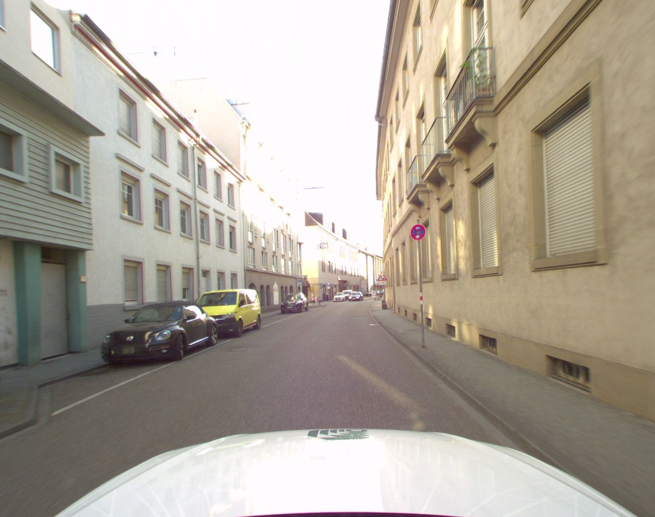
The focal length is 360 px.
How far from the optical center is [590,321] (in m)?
4.59

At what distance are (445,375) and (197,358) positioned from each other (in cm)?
622

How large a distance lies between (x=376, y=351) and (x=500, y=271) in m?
3.71

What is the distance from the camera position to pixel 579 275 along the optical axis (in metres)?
4.83

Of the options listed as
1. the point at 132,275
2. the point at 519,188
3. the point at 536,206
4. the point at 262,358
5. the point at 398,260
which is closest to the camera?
the point at 536,206

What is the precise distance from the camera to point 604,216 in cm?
437

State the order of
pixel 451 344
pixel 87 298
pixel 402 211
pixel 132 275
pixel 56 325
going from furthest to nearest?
pixel 402 211 → pixel 132 275 → pixel 87 298 → pixel 56 325 → pixel 451 344

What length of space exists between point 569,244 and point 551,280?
1.84ft

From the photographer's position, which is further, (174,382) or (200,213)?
(200,213)

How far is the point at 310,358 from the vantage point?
27.4ft

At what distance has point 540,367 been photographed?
18.6 ft

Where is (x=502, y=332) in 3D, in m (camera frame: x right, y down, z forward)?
(3.49, 1.48, 7.13)

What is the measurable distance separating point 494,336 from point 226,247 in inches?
736

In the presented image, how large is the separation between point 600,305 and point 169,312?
11135 millimetres

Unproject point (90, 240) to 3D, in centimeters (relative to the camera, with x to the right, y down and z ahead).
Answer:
(-699, -48, 1090)

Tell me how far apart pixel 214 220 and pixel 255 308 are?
7.58 metres

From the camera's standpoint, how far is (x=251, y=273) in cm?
2782

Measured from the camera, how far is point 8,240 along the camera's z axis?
27.6 feet

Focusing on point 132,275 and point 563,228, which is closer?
point 563,228

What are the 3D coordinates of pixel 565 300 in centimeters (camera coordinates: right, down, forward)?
(340, 60, 513)

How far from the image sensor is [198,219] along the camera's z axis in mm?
19374

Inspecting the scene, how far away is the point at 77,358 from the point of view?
9.94 m

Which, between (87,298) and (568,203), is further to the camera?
(87,298)
